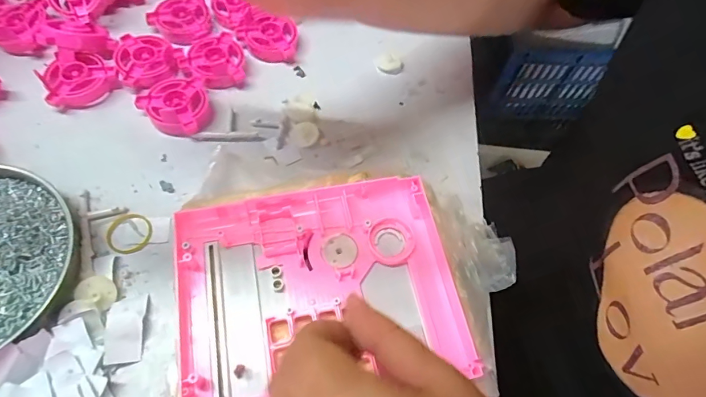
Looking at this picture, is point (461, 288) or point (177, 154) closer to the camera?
point (461, 288)

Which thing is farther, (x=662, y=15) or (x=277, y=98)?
(x=277, y=98)

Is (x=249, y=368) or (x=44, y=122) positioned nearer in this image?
(x=249, y=368)

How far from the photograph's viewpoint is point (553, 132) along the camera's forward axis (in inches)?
42.13

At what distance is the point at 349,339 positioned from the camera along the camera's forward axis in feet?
0.578

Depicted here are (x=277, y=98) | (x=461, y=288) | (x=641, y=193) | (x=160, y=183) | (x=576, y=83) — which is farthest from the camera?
(x=576, y=83)

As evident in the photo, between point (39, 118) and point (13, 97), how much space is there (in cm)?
3.5

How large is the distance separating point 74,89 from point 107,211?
0.113m

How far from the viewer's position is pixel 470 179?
0.345 meters

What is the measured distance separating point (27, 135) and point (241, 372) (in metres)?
0.256

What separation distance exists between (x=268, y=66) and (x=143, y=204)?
16.1 cm

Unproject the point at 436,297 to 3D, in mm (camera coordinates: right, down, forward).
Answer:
(53, 62, 266)

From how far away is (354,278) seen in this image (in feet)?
0.874

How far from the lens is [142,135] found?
340 mm

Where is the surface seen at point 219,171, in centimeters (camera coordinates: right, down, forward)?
(-10.0, -2.0, 31.8)

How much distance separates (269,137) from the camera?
0.351 meters

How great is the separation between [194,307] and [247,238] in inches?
2.03

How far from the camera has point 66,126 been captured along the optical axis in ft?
1.115

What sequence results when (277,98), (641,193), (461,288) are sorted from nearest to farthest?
(641,193)
(461,288)
(277,98)

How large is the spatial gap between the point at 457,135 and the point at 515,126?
2.510ft

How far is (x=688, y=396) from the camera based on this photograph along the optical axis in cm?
17.1

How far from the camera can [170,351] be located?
0.267 meters

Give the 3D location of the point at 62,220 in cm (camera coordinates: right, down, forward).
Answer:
(-19.4, 1.5, 28.5)
